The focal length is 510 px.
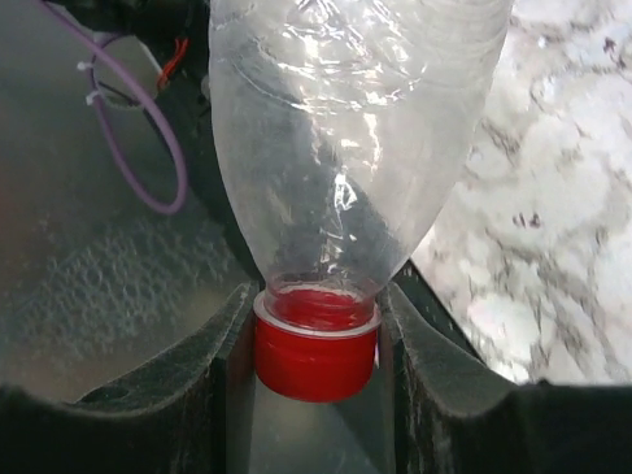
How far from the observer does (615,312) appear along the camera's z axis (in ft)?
1.15

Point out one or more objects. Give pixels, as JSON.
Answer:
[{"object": "clear bottle", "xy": [354, 107]}]

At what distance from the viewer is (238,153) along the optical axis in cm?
12.8

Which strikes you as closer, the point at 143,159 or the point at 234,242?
the point at 234,242

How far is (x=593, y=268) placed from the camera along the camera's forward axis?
35.4 centimetres

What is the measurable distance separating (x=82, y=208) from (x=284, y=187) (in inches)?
18.06

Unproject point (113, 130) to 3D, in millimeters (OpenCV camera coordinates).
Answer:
(-198, -105, 507)

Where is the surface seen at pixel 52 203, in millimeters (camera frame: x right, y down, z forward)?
(-271, -35, 538)

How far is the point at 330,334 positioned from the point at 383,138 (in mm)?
48

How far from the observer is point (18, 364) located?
55.9 cm

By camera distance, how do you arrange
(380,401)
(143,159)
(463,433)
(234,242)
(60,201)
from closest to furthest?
(463,433)
(380,401)
(234,242)
(143,159)
(60,201)

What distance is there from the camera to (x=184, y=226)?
47.8cm

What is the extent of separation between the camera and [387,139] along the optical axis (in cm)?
12.1

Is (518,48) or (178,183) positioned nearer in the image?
(518,48)

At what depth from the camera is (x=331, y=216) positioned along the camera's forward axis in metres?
0.12

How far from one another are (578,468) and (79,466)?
4.5 cm

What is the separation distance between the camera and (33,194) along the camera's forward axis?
1.796ft

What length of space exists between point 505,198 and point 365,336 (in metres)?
0.29
